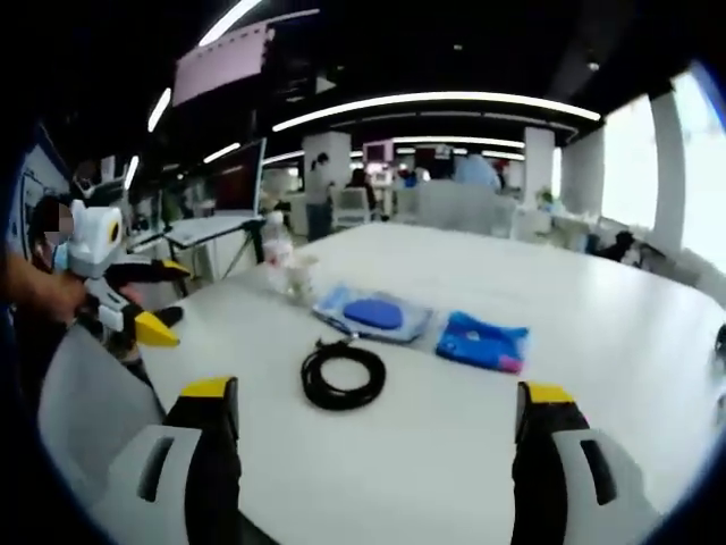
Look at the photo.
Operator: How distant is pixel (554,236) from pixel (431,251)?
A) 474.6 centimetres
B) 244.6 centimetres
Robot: A) 474.6 centimetres
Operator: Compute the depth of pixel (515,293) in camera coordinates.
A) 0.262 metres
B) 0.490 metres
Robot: B) 0.490 metres
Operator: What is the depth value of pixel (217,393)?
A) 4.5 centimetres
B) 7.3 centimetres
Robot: B) 7.3 centimetres
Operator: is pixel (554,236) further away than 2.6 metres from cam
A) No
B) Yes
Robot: B) Yes
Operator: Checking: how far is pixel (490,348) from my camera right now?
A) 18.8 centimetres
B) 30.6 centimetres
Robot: B) 30.6 centimetres
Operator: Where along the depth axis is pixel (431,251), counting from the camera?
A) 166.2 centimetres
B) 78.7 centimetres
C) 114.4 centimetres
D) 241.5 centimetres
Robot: B) 78.7 centimetres
